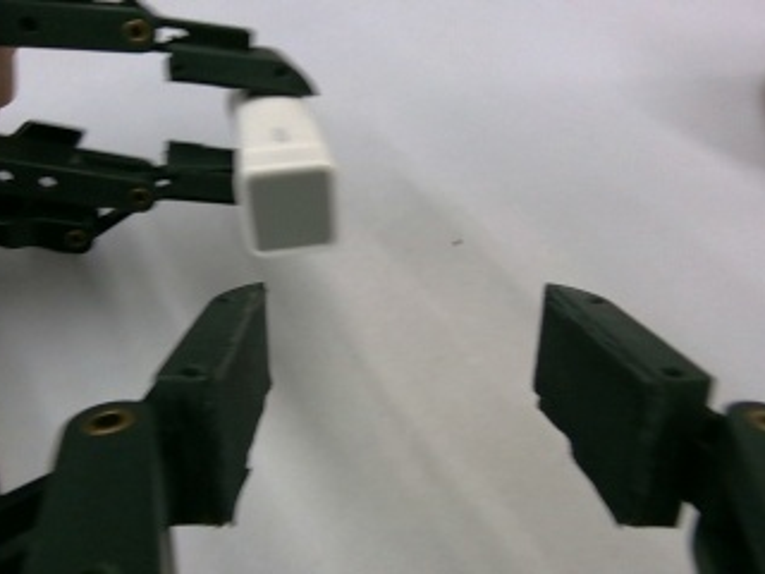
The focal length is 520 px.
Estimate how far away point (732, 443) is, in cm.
6.3
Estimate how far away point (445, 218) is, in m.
0.23
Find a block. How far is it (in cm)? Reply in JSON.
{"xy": [285, 185], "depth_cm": 11.5}
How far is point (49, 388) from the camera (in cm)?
19.4
